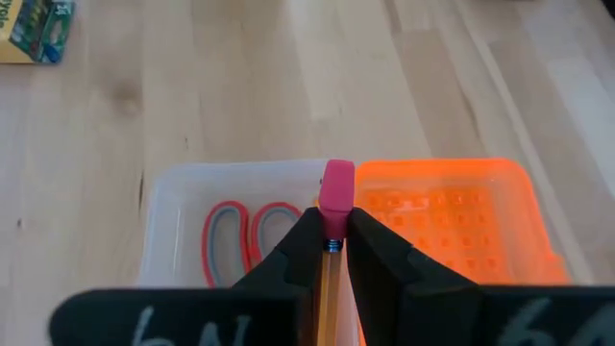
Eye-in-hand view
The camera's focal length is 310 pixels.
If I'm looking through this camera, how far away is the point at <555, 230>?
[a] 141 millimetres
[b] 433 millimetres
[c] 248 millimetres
c

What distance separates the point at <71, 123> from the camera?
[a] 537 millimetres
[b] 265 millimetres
b

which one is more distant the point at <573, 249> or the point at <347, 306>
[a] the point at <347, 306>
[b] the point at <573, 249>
b

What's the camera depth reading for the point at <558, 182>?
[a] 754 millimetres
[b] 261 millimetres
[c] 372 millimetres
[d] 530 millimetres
b

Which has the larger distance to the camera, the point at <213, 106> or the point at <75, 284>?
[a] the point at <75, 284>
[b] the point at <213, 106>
b

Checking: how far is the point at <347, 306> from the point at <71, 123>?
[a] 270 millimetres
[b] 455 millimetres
a

